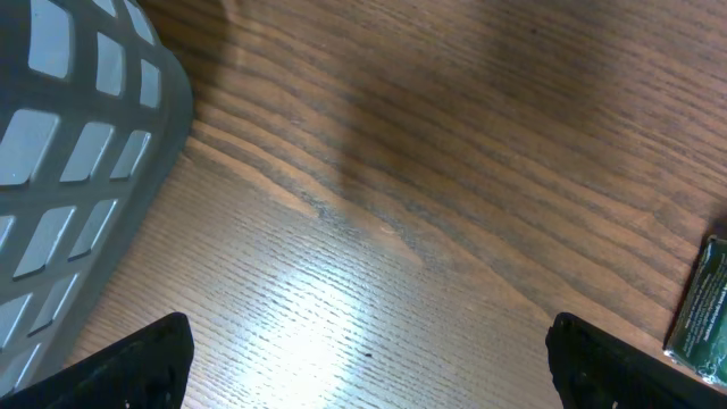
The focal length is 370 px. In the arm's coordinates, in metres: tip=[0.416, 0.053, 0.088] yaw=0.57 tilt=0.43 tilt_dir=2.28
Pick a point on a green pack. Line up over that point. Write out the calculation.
Green pack: pixel (695, 350)
Going straight down, the gripper lands at: (376, 264)
Error right in the picture ≈ 0.151 m
Error up in the picture ≈ -0.035 m
Picture right, in the arm's axes = (cos(yaw), sin(yaw)) = (cos(0.57), sin(0.57)) = (0.842, 0.540)
Picture up, in the arm's axes = (-sin(yaw), cos(yaw)) = (-0.540, 0.842)
Move = error right × picture right + error up × picture up = 0.151 × (0.842, 0.540) + (-0.035) × (-0.540, 0.842) = (0.146, 0.052) m
Target = tip + move = (0.416, 0.053) + (0.146, 0.052) = (0.562, 0.105) m
Distance to move = √(0.146² + 0.052²) = 0.155 m
Lined up already (within 0.02 m)? 0.155 ≥ 0.02, so no
